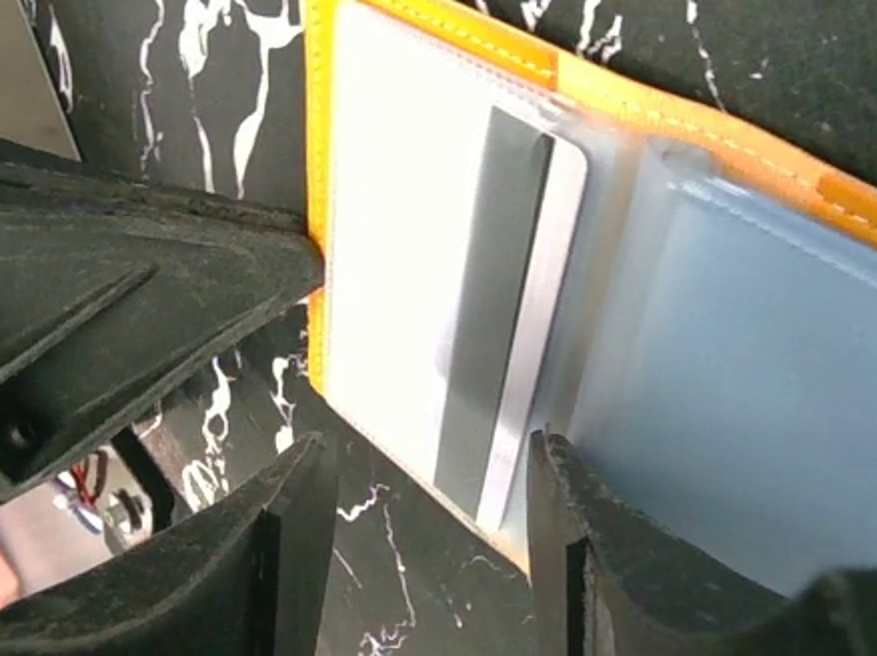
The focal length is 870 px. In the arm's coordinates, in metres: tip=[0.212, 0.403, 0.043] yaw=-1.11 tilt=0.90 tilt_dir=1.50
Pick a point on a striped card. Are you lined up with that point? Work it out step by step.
Striped card: pixel (507, 321)
Going straight down, the gripper lands at: (499, 414)
Offset right in the picture ≈ 0.002 m
Offset up in the picture ≈ 0.019 m
Picture right, in the arm's axes = (cos(yaw), sin(yaw)) = (cos(-1.11), sin(-1.11)) = (0.445, -0.896)
Picture up, in the arm's axes = (-sin(yaw), cos(yaw)) = (0.896, 0.445)
Move = offset right × picture right + offset up × picture up = 0.002 × (0.445, -0.896) + 0.019 × (0.896, 0.445) = (0.018, 0.007) m
Goal = tip + move = (0.212, 0.403) + (0.018, 0.007) = (0.230, 0.410) m
Length of the move = √(0.018² + 0.007²) = 0.019 m
Lined up (within 0.02 m)? 0.019 < 0.02, so yes
